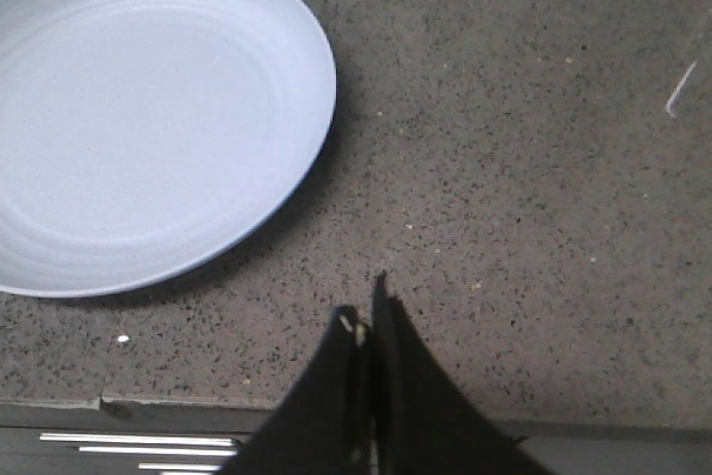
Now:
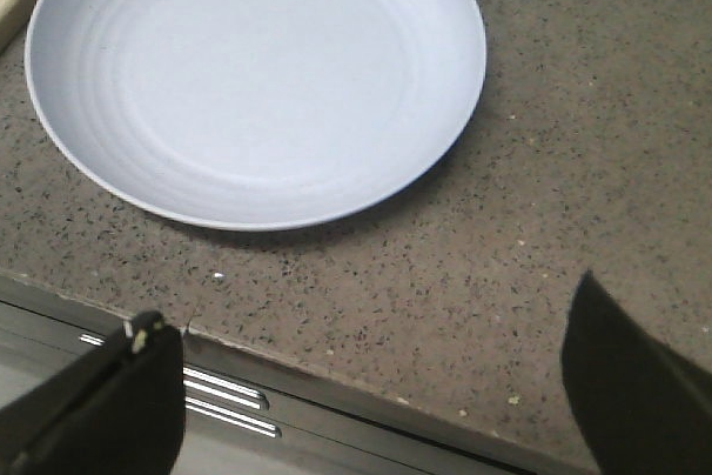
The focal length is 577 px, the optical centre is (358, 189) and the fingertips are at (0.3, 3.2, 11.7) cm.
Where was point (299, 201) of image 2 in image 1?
[187, 245]
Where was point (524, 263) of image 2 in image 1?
[416, 245]
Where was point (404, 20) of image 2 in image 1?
[259, 50]
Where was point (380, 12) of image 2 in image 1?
[234, 48]
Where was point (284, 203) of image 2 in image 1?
[174, 252]
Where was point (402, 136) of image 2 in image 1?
[277, 158]
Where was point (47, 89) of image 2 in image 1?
out of view
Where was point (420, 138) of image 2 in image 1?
[293, 155]
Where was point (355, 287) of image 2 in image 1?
[260, 312]
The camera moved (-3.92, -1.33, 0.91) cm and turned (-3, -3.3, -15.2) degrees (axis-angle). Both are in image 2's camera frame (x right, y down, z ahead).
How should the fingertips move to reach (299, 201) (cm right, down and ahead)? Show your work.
In image 1: (187, 245)
Lens distortion: small
Without the rotation = (187, 245) rotated by (3, 3.3, 15.2) degrees = (218, 173)
Shift in x = 218 - 299 = -81 px
Pixels from centre = 218 - 358 = -140 px
Depth = (focal length · move right - pixels from centre · move ahead) / shift = (577 · (-3.92) - (-140) · 0.91) / (-81) = (-2261.84 - (-127.4)) / (-81) = -2134.44 / (-81) = 26.4 cm
Right of the camera = (x - centre x) · depth / focal length = (299 - 358) · 26.4 / 577 = -2.7 cm
Down from the camera = (y - centre y) · depth / focal length = (201 - 189) · 26.4 / 577 = 0.5 cm
Offset = (right, down, depth) - fingertips = (-2.7, 0.5, 26.4) - (0.3, 3.2, 11.7) = (-3.0, -2.7, 14.7) cm
Would the fingertips close on that exact spot? no
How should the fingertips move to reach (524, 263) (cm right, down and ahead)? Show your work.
In image 1: (416, 245)
Lens distortion: small
Without the rotation = (416, 245) rotated by (3, 3.3, 15.2) degrees = (436, 233)
Shift in x = 436 - 524 = -88 px
Pixels from centre = 436 - 358 = 78 px
Depth = (focal length · move right - pixels from centre · move ahead) / shift = (577 · (-3.92) - 78 · 0.91) / (-88) = (-2261.84 - 70.98) / (-88) = -2332.82 / (-88) = 26.5 cm
Right of the camera = (x - centre x) · depth / focal length = (524 - 358) · 26.5 / 577 = 7.6 cm
Down from the camera = (y - centre y) · depth / focal length = (263 - 189) · 26.5 / 577 = 3.4 cm
Offset = (right, down, depth) - fingertips = (7.6, 3.4, 26.5) - (0.3, 3.2, 11.7) = (7.3, 0.2, 14.8) cm
Would the fingertips close on that exact spot? no
